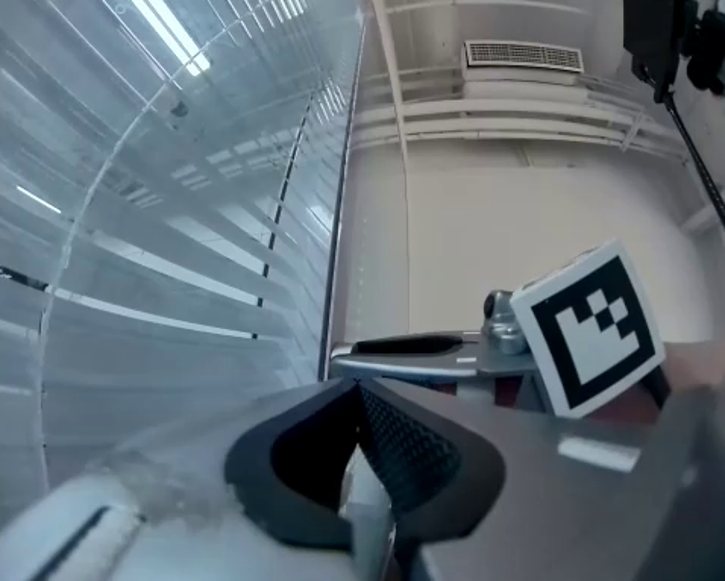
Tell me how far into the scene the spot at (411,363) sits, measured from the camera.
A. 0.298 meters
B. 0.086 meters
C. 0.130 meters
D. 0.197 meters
C.
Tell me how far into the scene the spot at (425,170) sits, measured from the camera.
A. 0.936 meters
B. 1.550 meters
B.
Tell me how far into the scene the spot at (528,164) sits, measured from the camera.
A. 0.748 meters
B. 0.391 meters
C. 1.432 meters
C.
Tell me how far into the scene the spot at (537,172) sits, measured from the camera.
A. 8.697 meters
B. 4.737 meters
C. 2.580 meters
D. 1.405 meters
D.
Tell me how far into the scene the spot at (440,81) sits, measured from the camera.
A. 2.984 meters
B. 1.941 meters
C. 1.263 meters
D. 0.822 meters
C.
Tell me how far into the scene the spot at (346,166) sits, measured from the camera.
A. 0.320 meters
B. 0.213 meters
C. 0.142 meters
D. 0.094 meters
B.
